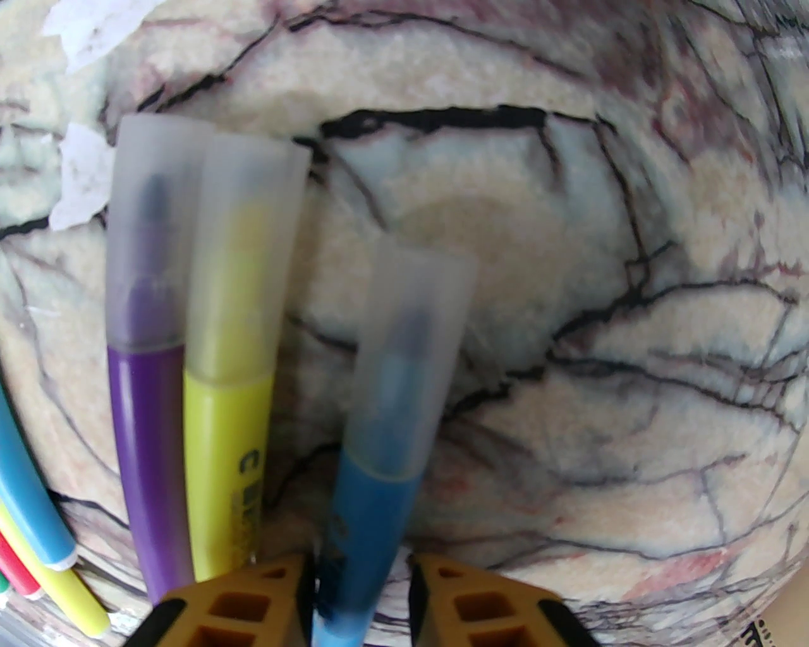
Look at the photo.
### A vertical line starts at the photo's centre and slides sideways. To reach a side edge without ever crossing the purple pen at (x=148, y=467), which way should it slide, left or right?
right

### Which way does the blue pen at (x=370, y=499) slide in the picture if it's pulled away from the yellow pen at (x=227, y=455), left or right?
right

### Picture this frame reflected across its horizontal center line. On which side of the blue pen at (x=370, y=499), right or left, does the yellow pen at (x=227, y=455) land?
left

